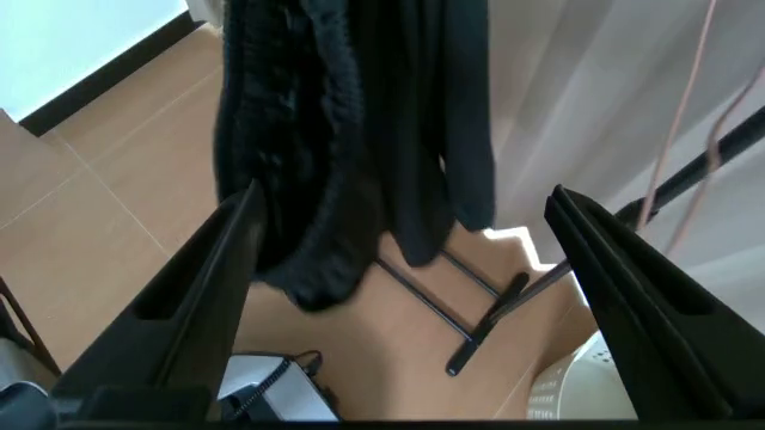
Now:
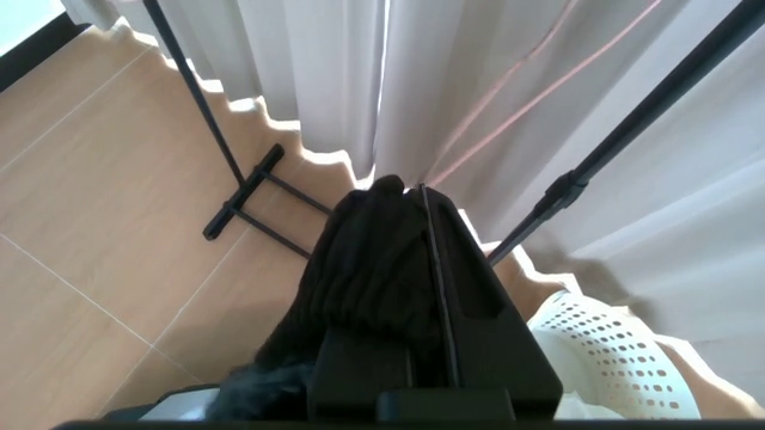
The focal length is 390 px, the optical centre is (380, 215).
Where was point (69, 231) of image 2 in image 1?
[166, 199]
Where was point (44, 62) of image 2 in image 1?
[165, 52]
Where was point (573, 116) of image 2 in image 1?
[653, 146]
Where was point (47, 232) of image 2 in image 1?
[148, 198]
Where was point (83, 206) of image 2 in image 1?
[179, 179]
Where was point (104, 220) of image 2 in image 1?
[195, 194]
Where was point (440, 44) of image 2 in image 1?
[525, 64]
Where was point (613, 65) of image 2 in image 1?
[703, 99]
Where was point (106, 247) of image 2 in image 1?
[194, 218]
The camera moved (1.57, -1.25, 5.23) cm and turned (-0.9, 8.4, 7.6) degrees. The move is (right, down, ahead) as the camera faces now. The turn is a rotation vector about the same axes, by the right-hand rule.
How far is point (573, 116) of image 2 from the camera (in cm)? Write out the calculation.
In image 1: (653, 146)
Lens distortion: small
Without the rotation = (653, 146) rotated by (0.9, -8.4, -7.6) degrees = (566, 116)
Disparity in x = 566 - 573 = -7 px, too small to triangulate
Depth ≈ 68.4 cm
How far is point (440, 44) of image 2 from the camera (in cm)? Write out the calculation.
In image 1: (525, 64)
Lens distortion: small
Without the rotation = (525, 64) rotated by (0.9, -8.4, -7.6) degrees = (443, 49)
Disparity in y = 49 - 44 = 5 px, too small to triangulate
Depth ≈ 74.7 cm
